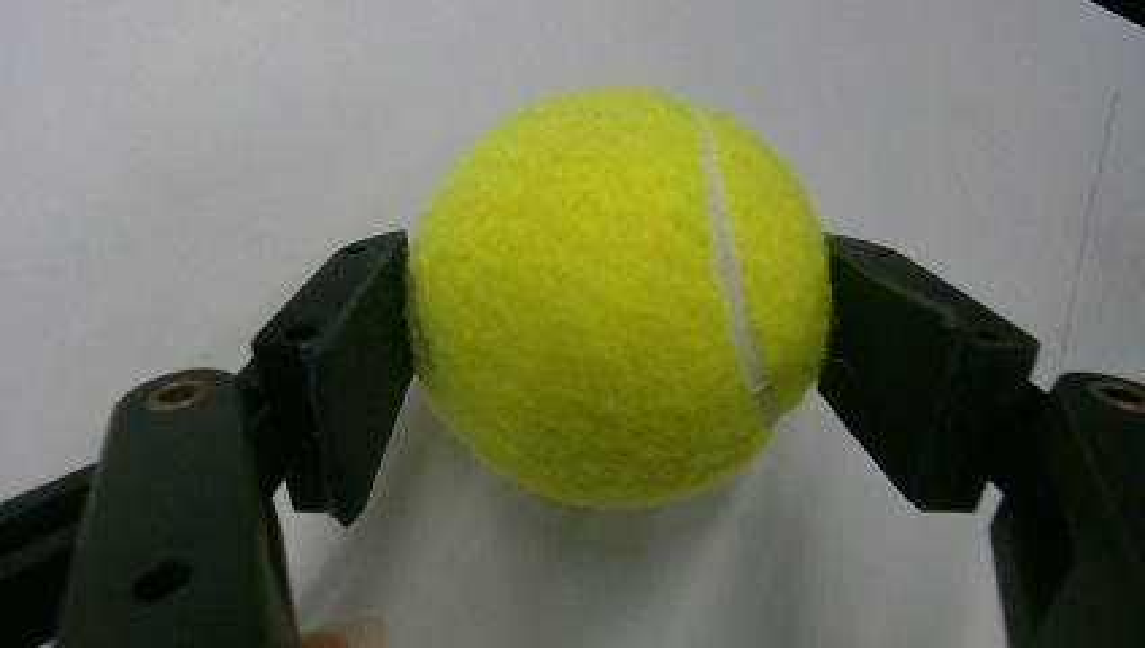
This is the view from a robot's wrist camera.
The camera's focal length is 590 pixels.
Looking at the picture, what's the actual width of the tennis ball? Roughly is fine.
Close to 6 centimeters.

